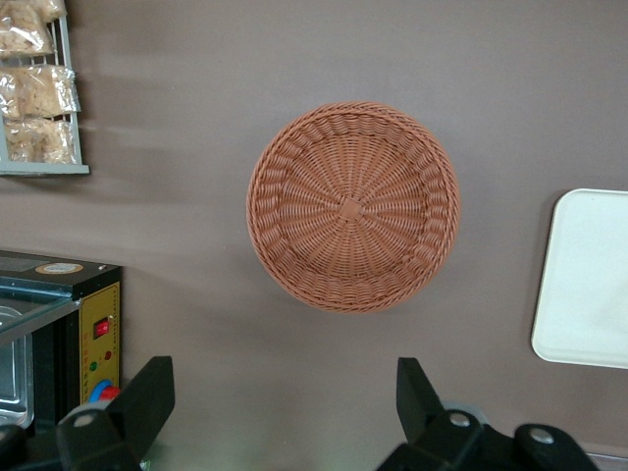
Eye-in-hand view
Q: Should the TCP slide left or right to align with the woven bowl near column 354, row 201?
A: Right
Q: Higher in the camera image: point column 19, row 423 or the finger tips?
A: The finger tips
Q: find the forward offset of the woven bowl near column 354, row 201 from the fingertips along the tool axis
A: 41.6 centimetres
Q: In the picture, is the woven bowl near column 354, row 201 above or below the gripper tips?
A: Above
